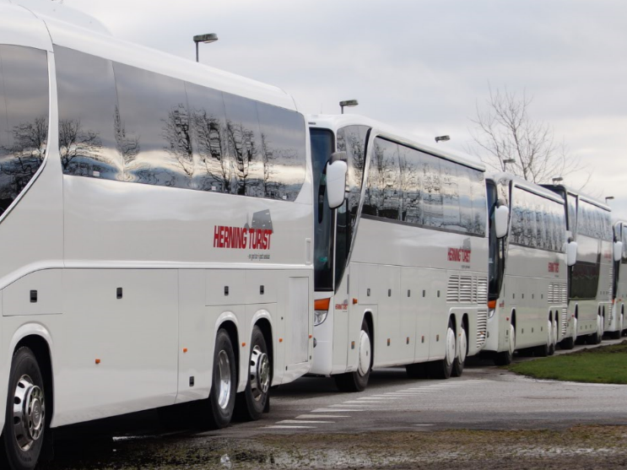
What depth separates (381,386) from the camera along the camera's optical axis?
25938mm

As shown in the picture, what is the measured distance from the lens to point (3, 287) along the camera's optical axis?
1144 cm

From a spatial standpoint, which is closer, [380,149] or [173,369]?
[173,369]

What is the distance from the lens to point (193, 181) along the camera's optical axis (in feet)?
51.5

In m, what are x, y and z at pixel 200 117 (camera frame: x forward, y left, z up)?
(16.15, 1.20, 1.25)

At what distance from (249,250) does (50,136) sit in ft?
16.8

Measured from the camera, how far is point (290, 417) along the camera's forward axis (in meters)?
18.5

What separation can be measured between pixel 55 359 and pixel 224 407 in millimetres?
4658

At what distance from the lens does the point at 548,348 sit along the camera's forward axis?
41.5 m

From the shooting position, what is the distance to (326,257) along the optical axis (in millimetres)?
22307

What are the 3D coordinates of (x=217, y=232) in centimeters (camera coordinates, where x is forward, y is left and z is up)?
(1624, 103, 3)

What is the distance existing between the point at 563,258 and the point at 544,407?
81.6ft

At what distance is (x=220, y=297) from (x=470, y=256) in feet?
49.2

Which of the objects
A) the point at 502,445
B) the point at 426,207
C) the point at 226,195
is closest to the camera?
the point at 502,445

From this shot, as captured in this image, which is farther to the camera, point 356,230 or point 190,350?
point 356,230

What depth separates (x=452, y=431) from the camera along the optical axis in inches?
612

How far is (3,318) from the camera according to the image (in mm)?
11414

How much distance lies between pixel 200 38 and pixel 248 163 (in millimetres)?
15523

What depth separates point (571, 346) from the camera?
46444mm

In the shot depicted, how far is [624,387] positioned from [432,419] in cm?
758

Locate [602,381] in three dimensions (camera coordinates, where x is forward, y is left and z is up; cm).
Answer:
(2602, -484, -247)

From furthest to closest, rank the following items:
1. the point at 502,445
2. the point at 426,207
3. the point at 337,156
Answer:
1. the point at 426,207
2. the point at 337,156
3. the point at 502,445

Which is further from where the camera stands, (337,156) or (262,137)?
(337,156)
